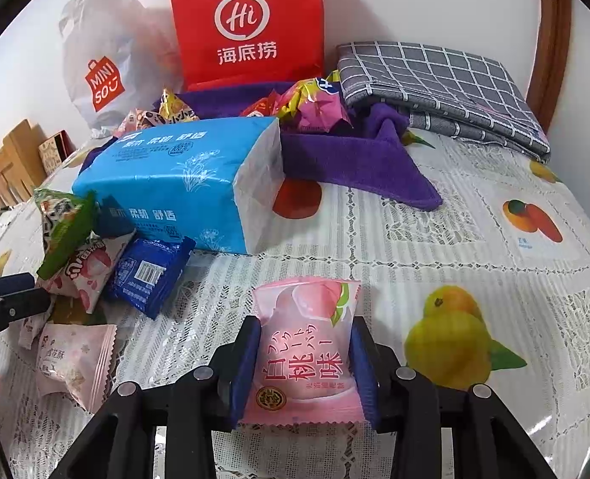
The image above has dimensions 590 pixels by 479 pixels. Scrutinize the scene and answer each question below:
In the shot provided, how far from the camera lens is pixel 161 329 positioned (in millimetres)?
125

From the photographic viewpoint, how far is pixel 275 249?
0.162 m

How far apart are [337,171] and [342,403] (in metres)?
0.163

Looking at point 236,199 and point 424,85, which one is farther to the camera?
point 424,85

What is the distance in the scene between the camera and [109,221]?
16.4 cm

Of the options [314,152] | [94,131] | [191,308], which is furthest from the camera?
[94,131]

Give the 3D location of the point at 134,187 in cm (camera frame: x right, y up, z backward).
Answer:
(-9.8, 3.3, -13.7)

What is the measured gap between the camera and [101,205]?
155 millimetres

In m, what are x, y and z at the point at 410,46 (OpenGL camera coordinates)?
(0.198, 0.348, -0.340)

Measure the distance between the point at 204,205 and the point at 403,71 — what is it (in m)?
0.363

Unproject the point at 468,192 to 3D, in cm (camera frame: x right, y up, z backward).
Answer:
(15.4, 4.5, -19.6)

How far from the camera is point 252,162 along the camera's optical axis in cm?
14.2

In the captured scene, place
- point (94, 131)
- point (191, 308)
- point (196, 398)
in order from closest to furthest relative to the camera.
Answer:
1. point (196, 398)
2. point (191, 308)
3. point (94, 131)

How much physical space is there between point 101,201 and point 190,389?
0.515ft

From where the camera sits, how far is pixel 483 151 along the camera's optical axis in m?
0.257

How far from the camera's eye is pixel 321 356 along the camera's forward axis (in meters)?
0.096

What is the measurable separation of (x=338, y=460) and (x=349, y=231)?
0.133 meters

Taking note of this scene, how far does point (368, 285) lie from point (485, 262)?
0.088m

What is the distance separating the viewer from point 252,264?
0.504 ft

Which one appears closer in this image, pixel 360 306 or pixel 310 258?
pixel 360 306

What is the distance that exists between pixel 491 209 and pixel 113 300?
0.973 ft

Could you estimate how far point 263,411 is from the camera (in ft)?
0.273

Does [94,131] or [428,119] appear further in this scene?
[94,131]
